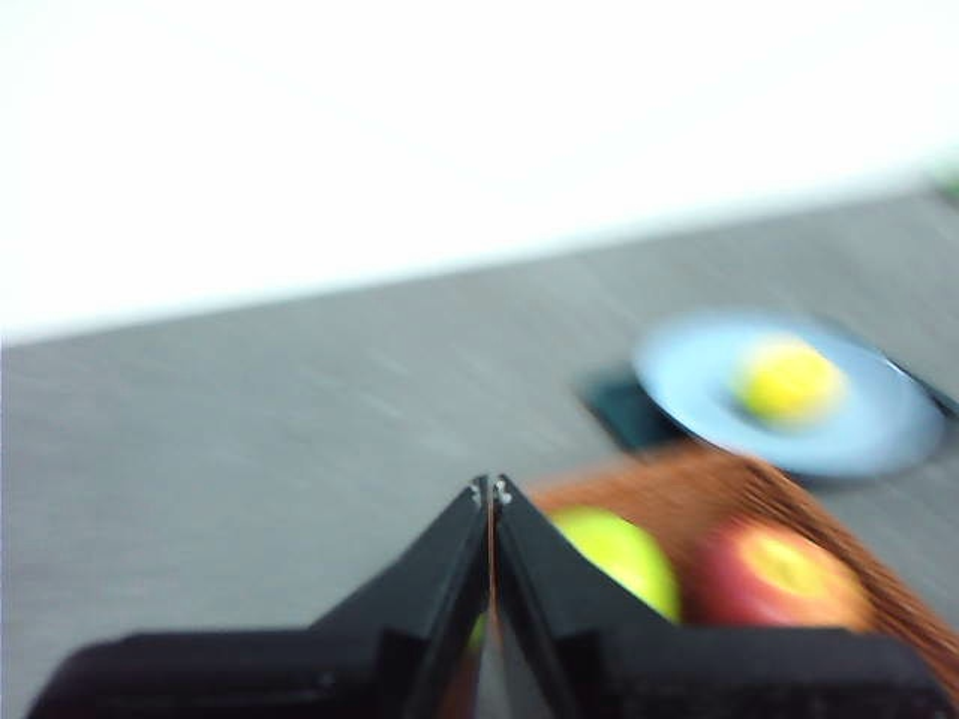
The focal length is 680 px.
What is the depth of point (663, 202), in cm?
90.1
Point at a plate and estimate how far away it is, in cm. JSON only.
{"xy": [887, 429], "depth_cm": 52.3}
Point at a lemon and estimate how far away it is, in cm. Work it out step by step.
Position in the image: (790, 382)
Endpoints: (752, 356), (823, 416)
Size in pixels = sqrt((823 - 752)**2 + (416 - 356)**2) = 93 px
True size ~ 7.2 cm
Distance from the camera = focal length * true size / size in pixels = 680 * 7.2 / 93 = 52.6 cm
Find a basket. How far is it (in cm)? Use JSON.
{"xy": [877, 592], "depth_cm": 33.9}
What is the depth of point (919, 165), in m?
1.008
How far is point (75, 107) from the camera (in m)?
0.625
